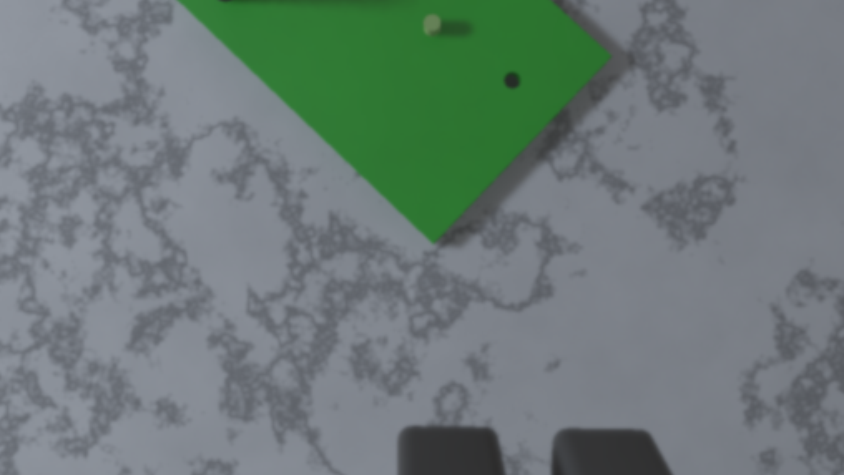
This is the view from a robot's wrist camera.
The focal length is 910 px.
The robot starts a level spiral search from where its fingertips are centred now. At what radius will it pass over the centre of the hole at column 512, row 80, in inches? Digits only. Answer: 5
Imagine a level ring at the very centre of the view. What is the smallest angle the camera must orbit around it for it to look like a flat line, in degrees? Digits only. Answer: 89
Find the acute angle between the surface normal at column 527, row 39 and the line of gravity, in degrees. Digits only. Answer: 0
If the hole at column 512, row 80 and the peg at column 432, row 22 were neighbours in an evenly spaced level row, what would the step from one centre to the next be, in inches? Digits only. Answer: 2
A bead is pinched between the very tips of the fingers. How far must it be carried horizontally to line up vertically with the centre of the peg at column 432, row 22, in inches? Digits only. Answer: 6
